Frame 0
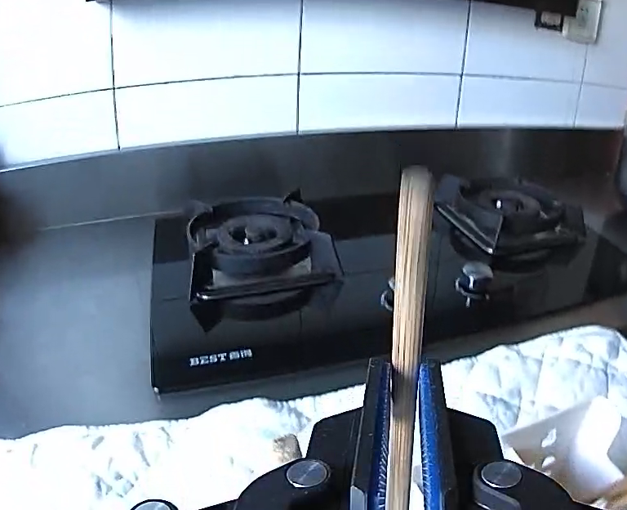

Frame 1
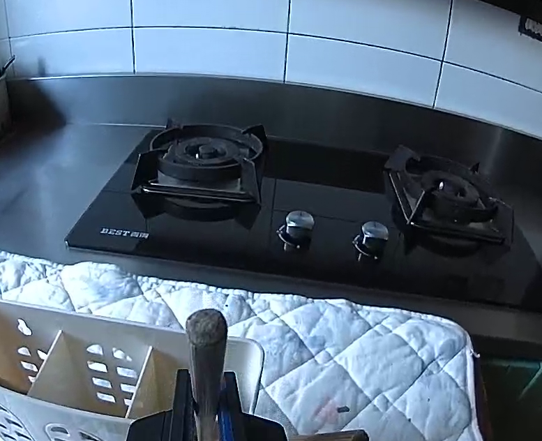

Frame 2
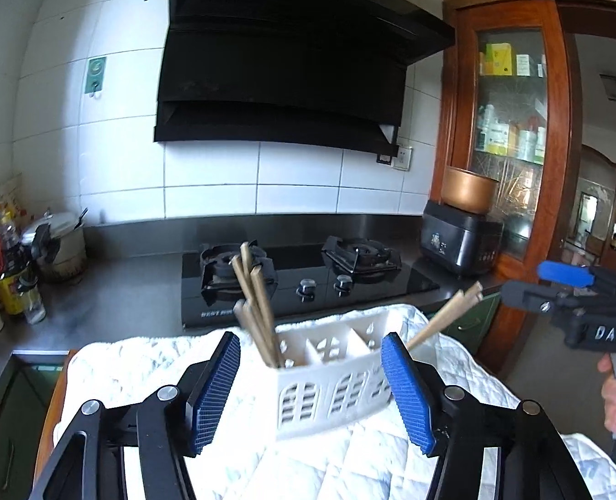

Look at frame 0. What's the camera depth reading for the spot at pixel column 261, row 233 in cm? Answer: 71.6
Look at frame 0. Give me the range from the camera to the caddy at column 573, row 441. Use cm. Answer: 27.5
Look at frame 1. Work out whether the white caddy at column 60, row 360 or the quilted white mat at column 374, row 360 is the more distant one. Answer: quilted white mat
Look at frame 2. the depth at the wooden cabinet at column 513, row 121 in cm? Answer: 87.4
